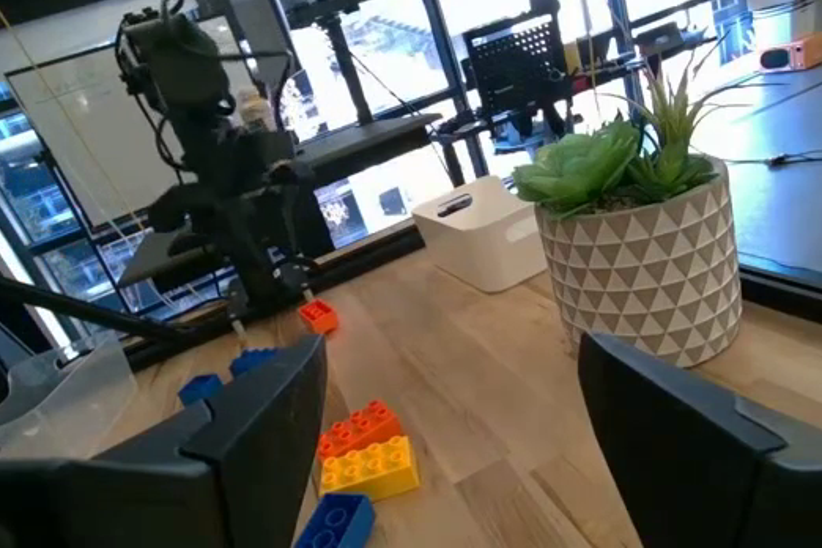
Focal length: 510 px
[request] In the gripper's own coordinates, how far up or down is the red-orange block located at (x=370, y=427) from its approach axis (inches)?
[reply] down by 7.6 inches
[request] distance left right from fingers to the red-orange block located at (x=370, y=427) (inches)?
[reply] left by 1.6 inches
[request] Work out how far left or right the white bin located at (x=474, y=251) is from the claw. Give it in inches.
[reply] right by 2.3 inches
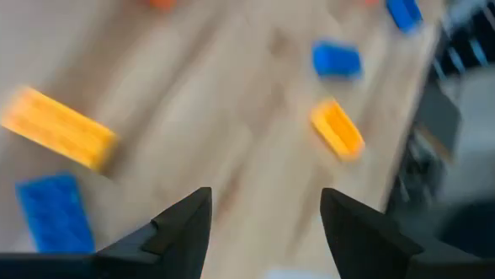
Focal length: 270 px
[request] In the gripper's own coordinates, how far up or down is the yellow block located at (x=35, y=116) from its approach axis (inches)?
[reply] up by 0.6 inches
[request] distance left right from fingers to the blue block located at (x=48, y=194) (inches)?
[reply] left by 6.0 inches
[request] Work out how far left or right the yellow block located at (x=35, y=116) is from the claw. Give it in inches.
[reply] left by 6.1 inches
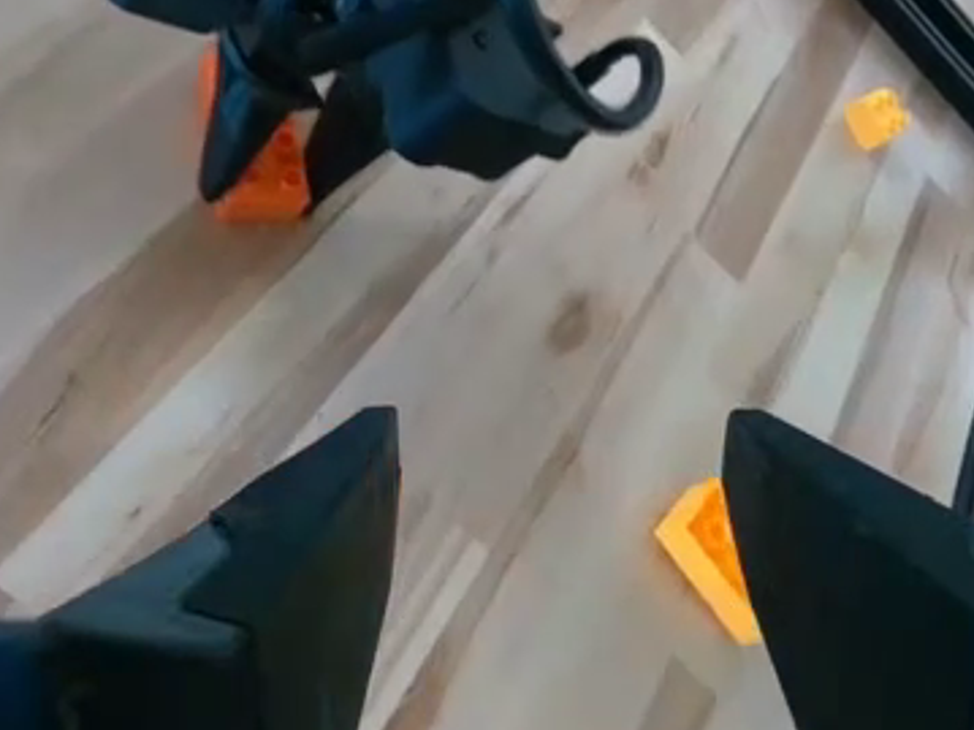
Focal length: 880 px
[request] In the gripper's own coordinates, how far up or down is the yellow block located at (x=693, y=533) from its approach axis (inches)?
[reply] down by 6.7 inches
[request] distance left right from fingers to the yellow block located at (x=693, y=533) (inches)?
[reply] right by 2.9 inches
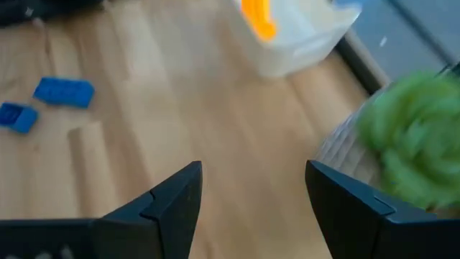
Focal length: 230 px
[request] distance left right from fingers to the small blue studded plastic brick located at (x=58, y=91) (inches)?
[reply] left by 9.8 inches
